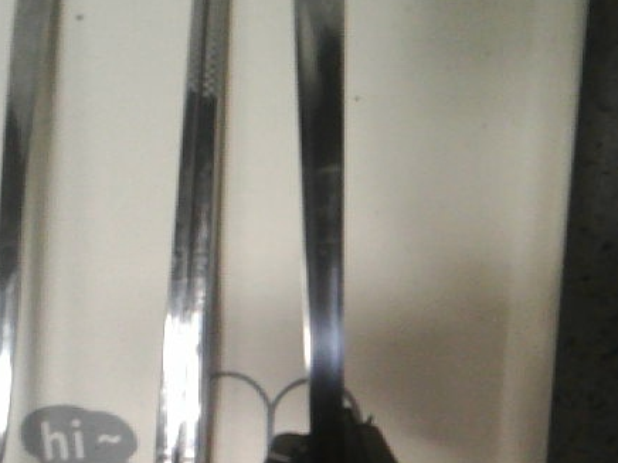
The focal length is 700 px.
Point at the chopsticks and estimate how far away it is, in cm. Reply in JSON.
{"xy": [192, 296], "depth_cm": 17.0}
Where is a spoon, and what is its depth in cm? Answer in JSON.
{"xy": [323, 225], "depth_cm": 10.6}
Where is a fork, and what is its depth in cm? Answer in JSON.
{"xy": [6, 323], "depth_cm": 17.9}
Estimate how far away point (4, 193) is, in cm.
17.4
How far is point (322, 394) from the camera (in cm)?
11.2
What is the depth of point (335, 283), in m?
0.112
